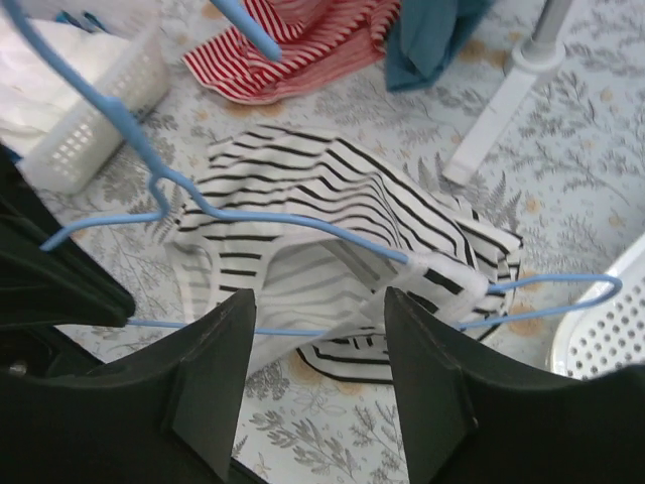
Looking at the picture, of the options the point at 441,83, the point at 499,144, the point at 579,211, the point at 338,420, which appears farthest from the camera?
the point at 441,83

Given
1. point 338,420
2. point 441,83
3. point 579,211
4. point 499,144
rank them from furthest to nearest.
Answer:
point 441,83 → point 499,144 → point 579,211 → point 338,420

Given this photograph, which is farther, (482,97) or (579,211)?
(482,97)

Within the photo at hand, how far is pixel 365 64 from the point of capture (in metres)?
0.492

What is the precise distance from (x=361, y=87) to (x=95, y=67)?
1.098ft

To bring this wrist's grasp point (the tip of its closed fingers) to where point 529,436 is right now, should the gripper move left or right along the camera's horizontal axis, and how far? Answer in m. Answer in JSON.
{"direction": "right", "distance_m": 0.029}

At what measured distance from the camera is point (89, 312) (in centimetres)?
19.0

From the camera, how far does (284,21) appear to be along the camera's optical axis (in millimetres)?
457

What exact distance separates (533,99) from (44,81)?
1.953 ft

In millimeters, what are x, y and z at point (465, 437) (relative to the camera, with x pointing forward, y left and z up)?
(66, -24, -32)

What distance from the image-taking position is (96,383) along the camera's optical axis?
0.060 meters

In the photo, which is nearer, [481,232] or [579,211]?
[481,232]

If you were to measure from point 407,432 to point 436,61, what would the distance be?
42.5 centimetres

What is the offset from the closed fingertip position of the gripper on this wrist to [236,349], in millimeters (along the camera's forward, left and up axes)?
(-29, 25, -12)

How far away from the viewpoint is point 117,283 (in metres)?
0.197

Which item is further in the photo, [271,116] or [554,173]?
[271,116]

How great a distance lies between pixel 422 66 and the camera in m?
0.435

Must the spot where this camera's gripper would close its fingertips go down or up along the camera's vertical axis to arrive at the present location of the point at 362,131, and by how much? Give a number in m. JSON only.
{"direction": "up", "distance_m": 0.153}

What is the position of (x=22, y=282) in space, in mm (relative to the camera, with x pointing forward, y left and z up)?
(181, 139, -17)

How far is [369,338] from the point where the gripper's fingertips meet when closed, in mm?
226

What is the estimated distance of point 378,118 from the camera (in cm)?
46.5

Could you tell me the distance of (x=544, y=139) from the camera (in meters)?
0.427

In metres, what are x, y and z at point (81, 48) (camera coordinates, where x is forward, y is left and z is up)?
(0.511, 0.316, 0.258)

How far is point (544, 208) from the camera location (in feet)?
1.321

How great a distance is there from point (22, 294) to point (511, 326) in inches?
14.66

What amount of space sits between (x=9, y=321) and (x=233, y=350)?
5.82 inches
